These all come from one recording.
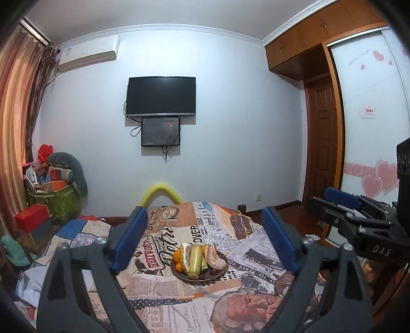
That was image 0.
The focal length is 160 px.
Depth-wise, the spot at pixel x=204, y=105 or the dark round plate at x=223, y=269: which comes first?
the dark round plate at x=223, y=269
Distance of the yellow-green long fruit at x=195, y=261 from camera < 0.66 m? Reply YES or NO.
YES
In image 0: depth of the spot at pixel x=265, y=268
0.43 m
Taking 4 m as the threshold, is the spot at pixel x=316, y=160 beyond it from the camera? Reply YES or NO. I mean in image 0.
NO
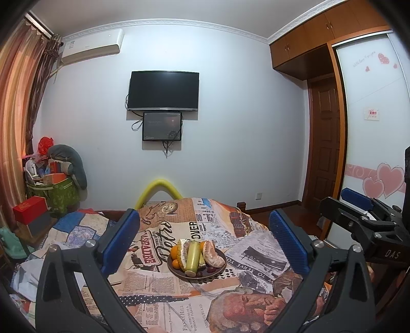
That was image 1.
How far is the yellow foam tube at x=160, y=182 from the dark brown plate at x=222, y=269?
1.31 m
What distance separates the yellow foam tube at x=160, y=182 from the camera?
1.61 m
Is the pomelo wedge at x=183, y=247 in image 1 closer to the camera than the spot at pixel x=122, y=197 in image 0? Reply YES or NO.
YES
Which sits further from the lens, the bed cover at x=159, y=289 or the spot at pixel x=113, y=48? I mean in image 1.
the spot at pixel x=113, y=48
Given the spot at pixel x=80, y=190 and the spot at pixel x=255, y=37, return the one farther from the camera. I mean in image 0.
the spot at pixel x=255, y=37
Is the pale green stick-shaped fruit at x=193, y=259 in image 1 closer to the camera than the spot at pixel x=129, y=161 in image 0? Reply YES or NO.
YES
